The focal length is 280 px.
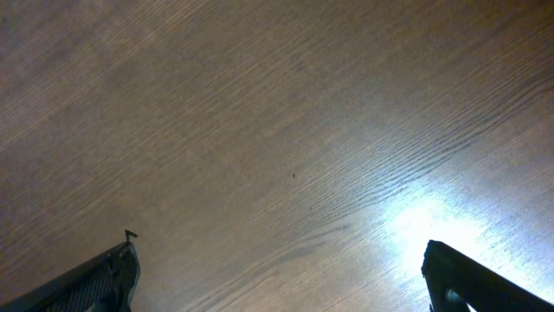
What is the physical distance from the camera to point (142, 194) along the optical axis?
29.2 centimetres

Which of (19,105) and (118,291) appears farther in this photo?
(19,105)

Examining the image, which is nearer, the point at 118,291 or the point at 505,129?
the point at 118,291

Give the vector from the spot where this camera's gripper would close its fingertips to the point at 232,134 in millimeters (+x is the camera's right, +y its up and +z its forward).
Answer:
(-43, 55, 193)

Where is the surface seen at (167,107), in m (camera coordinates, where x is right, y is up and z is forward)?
(-0.107, 0.048, 0.280)

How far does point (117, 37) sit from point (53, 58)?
0.065m

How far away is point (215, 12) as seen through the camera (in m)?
0.269

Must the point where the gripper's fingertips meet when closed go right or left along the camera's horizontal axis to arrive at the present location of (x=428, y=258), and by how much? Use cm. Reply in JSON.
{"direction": "right", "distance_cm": 5.1}

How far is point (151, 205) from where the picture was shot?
0.294 m

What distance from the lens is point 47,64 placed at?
0.268 metres

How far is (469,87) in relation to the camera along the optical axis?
293 millimetres

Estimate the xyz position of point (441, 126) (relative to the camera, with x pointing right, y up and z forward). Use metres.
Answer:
(0.179, 0.030, 0.298)

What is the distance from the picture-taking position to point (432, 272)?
9.0cm

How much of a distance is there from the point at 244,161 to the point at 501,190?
28.9cm

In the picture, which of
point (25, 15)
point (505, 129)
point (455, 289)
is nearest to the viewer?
point (455, 289)

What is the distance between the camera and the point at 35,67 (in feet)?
0.880

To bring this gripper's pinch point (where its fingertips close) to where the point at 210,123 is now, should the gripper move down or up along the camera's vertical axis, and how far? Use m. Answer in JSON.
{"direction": "up", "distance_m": 0.067}

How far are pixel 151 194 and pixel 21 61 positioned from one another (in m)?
0.176

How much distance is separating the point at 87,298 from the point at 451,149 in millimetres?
335

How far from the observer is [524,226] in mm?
321

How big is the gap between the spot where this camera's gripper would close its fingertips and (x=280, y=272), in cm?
23.9

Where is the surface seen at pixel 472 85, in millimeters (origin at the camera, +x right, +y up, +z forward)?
(208, 73, 293)

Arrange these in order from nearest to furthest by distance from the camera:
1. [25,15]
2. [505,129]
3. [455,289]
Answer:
[455,289]
[25,15]
[505,129]

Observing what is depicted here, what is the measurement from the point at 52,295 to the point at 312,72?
10.38 inches

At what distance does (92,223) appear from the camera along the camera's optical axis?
0.294 metres

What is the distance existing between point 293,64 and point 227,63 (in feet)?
0.214

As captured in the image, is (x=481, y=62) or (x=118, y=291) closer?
(x=118, y=291)
